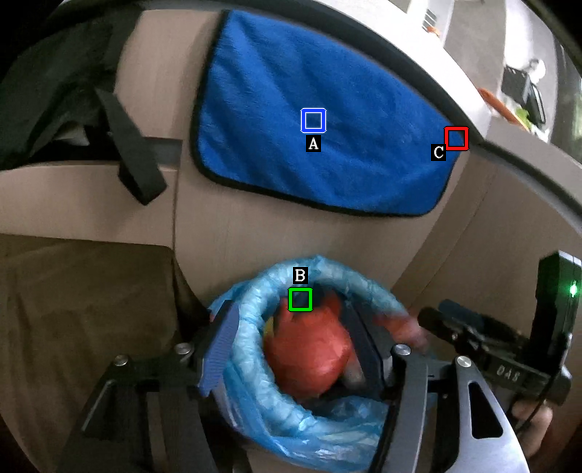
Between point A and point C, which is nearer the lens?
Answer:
The closer one is point A.
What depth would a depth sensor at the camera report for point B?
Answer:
About 279mm.
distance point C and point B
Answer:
About 331mm apart.
